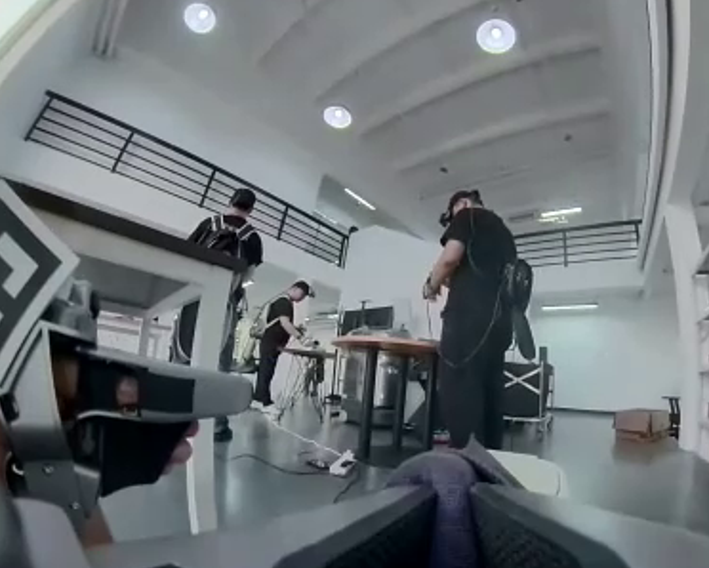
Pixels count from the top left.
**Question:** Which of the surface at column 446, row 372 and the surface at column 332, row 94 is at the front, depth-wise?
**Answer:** The surface at column 446, row 372

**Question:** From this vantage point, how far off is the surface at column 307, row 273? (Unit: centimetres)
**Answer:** ~606cm

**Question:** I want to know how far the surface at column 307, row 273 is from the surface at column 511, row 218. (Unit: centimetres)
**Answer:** ~551cm

